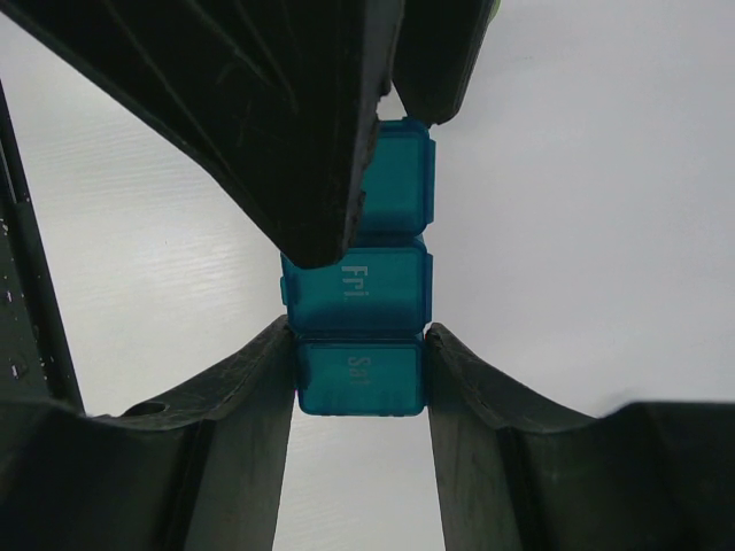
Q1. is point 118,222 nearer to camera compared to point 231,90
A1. No

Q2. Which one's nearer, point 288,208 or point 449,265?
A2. Point 288,208

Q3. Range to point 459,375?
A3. 96 mm

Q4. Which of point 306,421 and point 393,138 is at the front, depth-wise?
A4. Point 393,138

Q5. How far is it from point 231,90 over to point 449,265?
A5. 326 mm

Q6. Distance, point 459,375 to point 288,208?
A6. 50 mm

